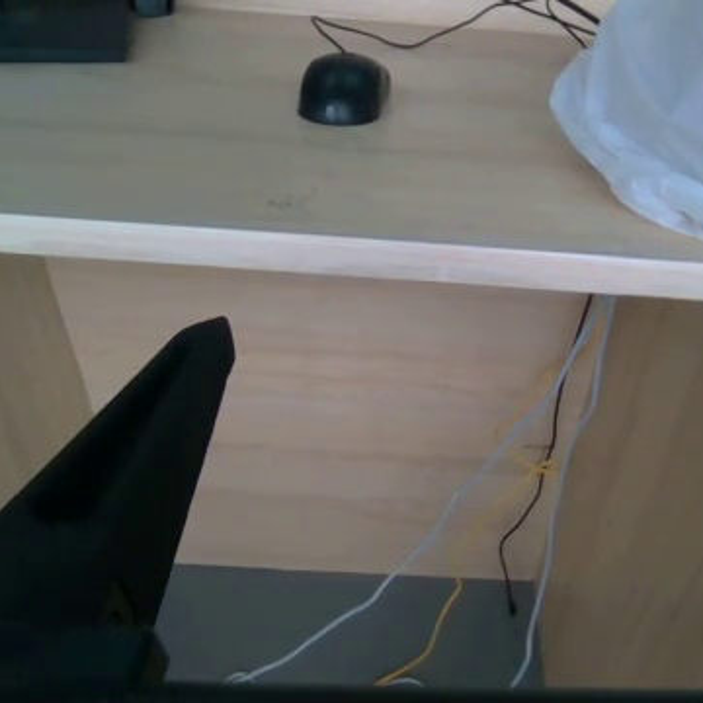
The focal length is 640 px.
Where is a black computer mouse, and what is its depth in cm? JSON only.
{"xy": [346, 84], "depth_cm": 37.5}
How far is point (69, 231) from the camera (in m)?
0.270
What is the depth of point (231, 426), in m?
0.960
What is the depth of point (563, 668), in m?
0.941
